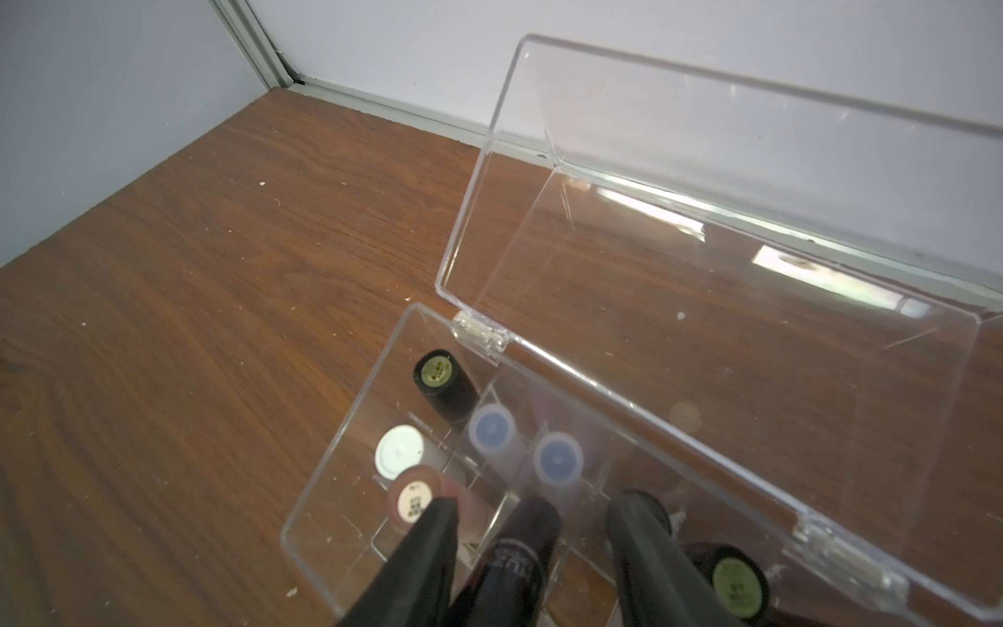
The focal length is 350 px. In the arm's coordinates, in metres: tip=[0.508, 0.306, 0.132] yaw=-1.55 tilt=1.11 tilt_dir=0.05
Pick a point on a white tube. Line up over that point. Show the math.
White tube: at (399, 450)
Where the gripper would land: (534, 554)
Gap right in the picture ≈ -0.053 m
Gap up in the picture ≈ 0.029 m
Picture right, in the arm's axes = (cos(yaw), sin(yaw)) = (cos(-1.55), sin(-1.55)) = (0.021, -1.000)
Picture up, in the arm's axes = (-sin(yaw), cos(yaw)) = (1.000, 0.021)
Move = gap right × picture right + gap up × picture up = -0.053 × (0.021, -1.000) + 0.029 × (1.000, 0.021) = (0.028, 0.054) m
Goal = tip + move = (0.508, 0.306) + (0.028, 0.054) = (0.536, 0.360) m
Distance to move = √(0.028² + 0.054²) = 0.061 m
Lined up before moving (within 0.02 m)? 0.061 ≥ 0.02, so no
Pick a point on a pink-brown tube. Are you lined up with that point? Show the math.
Pink-brown tube: at (415, 496)
Where the gripper would land: (534, 554)
Gap right in the picture ≈ -0.036 m
Gap up in the picture ≈ 0.008 m
Picture right, in the arm's axes = (cos(yaw), sin(yaw)) = (cos(-1.55), sin(-1.55)) = (0.021, -1.000)
Picture up, in the arm's axes = (-sin(yaw), cos(yaw)) = (1.000, 0.021)
Move = gap right × picture right + gap up × picture up = -0.036 × (0.021, -1.000) + 0.008 × (1.000, 0.021) = (0.007, 0.036) m
Goal = tip + move = (0.508, 0.306) + (0.007, 0.036) = (0.515, 0.342) m
Distance to move = √(0.007² + 0.036²) = 0.037 m
Lined up (within 0.02 m)? 0.037 ≥ 0.02, so no
